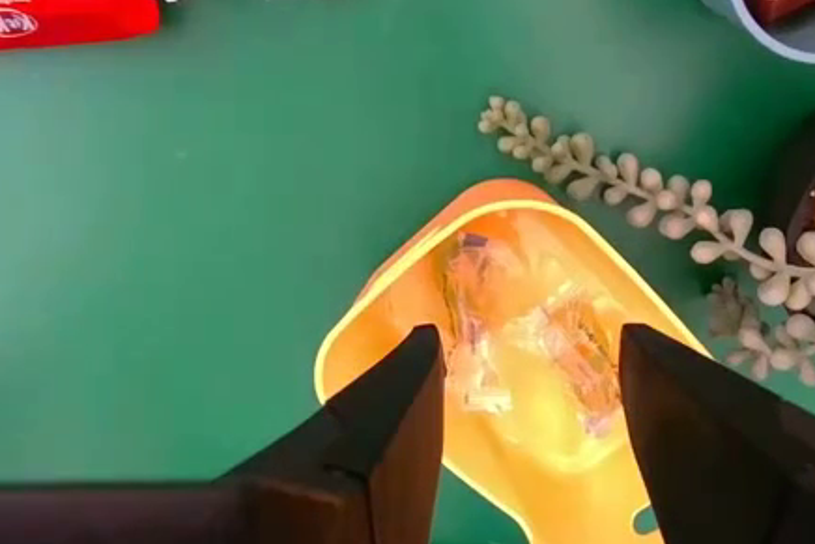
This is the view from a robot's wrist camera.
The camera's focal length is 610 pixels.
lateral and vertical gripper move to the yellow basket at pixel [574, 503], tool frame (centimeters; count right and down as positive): [+3, +13]
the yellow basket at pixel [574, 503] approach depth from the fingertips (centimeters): 10
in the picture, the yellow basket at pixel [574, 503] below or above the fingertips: below
